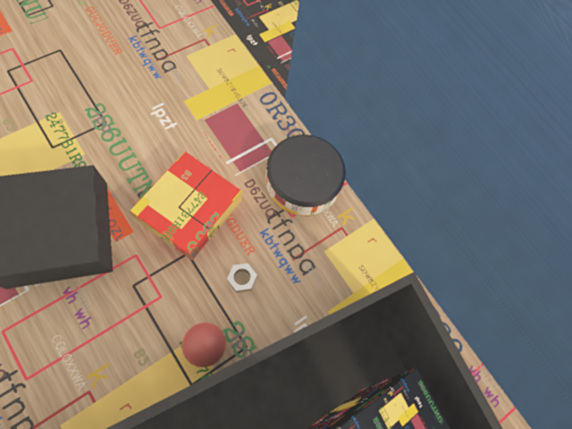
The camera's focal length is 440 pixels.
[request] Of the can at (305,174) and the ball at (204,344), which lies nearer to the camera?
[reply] the ball
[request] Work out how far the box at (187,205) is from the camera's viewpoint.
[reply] 44.0 cm
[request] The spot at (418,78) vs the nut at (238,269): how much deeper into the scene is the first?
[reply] 26.5 cm
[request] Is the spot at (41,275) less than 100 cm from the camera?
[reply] yes
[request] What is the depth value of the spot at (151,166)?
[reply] 48.1 cm
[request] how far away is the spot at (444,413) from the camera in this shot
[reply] 38.0 cm
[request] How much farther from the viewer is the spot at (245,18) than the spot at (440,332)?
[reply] 108.1 cm
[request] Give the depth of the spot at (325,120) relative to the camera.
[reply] 106.9 cm
